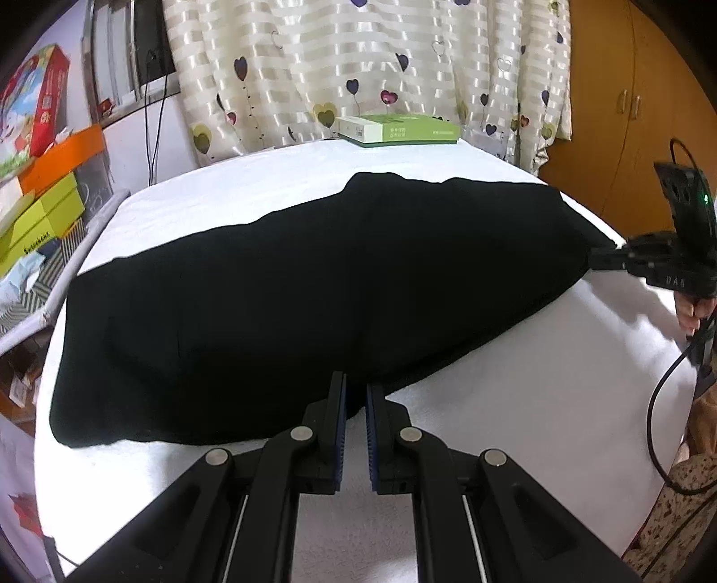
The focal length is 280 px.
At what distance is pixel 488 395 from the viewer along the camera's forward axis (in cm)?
13.1

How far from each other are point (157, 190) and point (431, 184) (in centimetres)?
45.7

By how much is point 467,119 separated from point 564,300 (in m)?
0.788

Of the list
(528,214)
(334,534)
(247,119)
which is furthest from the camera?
(247,119)

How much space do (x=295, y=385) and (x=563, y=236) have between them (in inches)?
11.40

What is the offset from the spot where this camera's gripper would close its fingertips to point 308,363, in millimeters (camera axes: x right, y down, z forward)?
(-21, -9, -3)

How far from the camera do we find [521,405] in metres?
0.125

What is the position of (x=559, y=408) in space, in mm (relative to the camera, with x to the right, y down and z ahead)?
(121, 58, 120)

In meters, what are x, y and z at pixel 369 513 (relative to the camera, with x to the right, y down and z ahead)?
(0.007, 0.088, 0.095)

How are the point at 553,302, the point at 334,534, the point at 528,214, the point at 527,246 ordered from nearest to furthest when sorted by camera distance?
1. the point at 334,534
2. the point at 553,302
3. the point at 527,246
4. the point at 528,214

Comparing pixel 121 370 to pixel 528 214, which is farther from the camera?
pixel 528 214

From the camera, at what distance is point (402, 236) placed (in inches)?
7.96

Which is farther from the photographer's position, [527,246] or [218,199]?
[218,199]

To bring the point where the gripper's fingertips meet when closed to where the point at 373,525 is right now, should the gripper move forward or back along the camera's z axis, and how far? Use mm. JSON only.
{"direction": "back", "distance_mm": 40}

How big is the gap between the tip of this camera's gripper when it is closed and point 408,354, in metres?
0.030

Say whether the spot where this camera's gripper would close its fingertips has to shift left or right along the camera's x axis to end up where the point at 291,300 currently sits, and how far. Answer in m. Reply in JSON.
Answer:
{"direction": "left", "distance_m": 0.035}

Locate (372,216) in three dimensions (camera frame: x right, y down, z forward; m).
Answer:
(0.016, -0.079, 0.225)

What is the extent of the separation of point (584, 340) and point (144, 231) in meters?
0.469

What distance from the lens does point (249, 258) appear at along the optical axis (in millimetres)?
178

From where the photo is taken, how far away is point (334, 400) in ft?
0.309

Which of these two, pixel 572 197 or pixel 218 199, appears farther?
pixel 572 197

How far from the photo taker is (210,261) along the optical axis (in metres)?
0.173

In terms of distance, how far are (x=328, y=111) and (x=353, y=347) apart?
689mm

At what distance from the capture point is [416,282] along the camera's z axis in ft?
0.545

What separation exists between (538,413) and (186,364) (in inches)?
7.52

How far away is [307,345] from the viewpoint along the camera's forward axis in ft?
0.433

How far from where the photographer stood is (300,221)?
0.719ft
